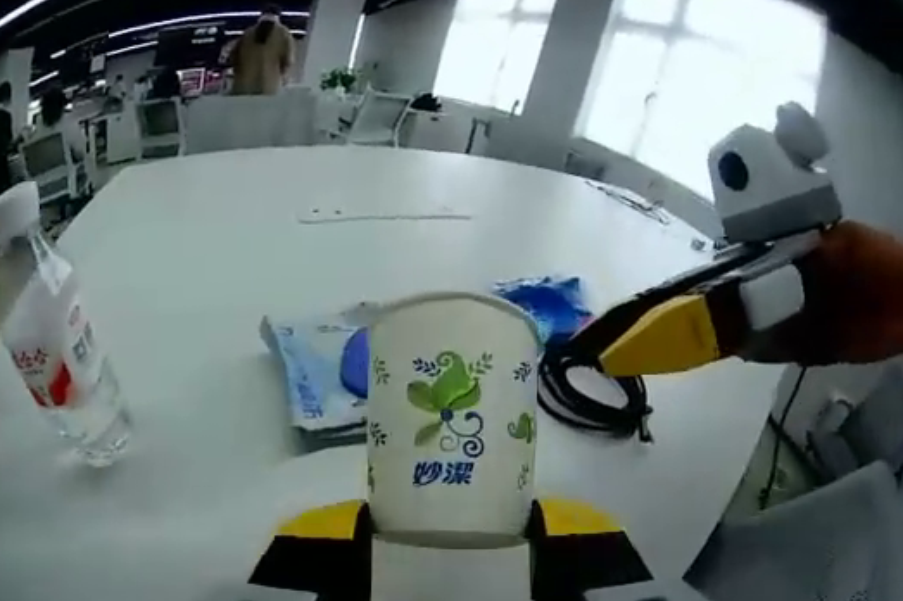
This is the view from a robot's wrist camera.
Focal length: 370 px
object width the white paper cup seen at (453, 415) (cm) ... 5
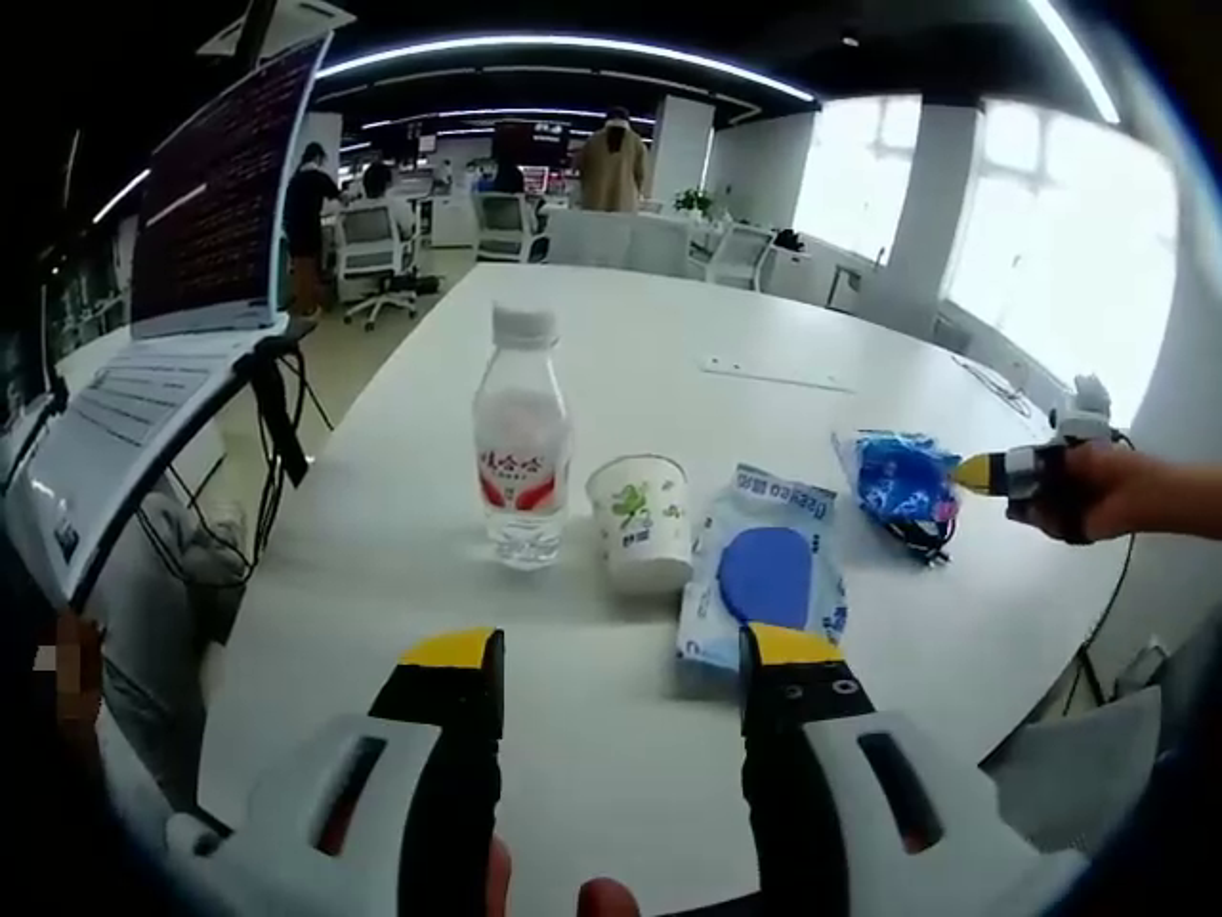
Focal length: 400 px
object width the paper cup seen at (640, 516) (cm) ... 6
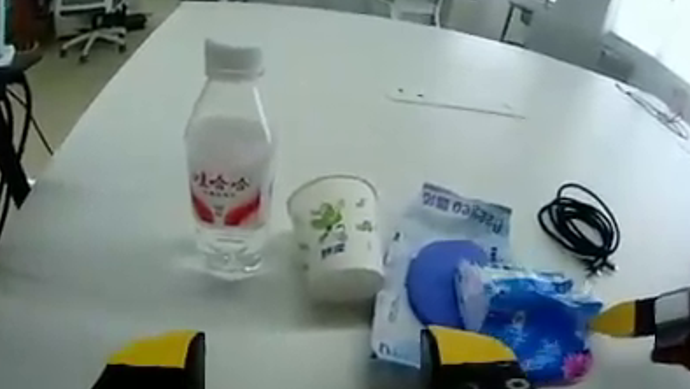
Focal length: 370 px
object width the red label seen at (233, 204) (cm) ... 4
